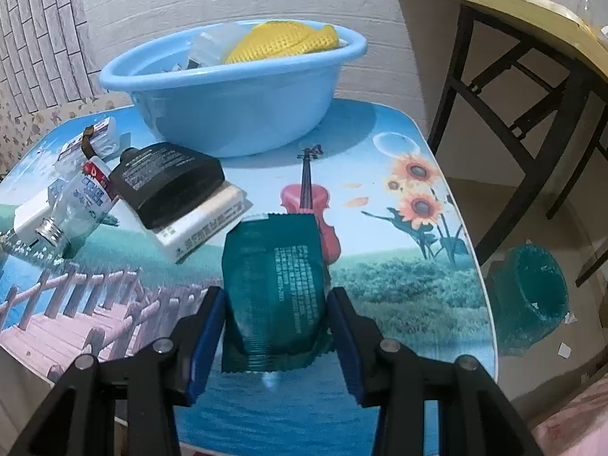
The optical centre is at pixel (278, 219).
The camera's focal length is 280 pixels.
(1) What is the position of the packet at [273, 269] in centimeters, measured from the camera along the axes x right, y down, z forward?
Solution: (-0.1, 2.2, 12.3)
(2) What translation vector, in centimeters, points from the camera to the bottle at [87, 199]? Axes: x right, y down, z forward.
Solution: (-14.8, -1.7, 17.7)
